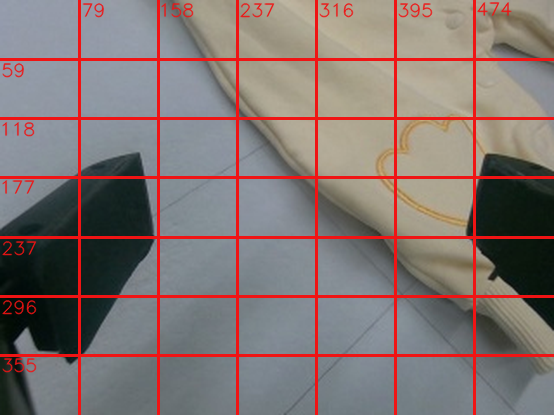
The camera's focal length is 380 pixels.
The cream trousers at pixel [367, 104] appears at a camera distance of 17.5cm.
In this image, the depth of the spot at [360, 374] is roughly 14.0cm.
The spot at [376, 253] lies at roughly 16.3cm from the camera.
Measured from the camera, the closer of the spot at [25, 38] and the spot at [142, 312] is the spot at [142, 312].
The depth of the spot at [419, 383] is 14.1cm.
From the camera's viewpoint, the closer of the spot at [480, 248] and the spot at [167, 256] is the spot at [480, 248].
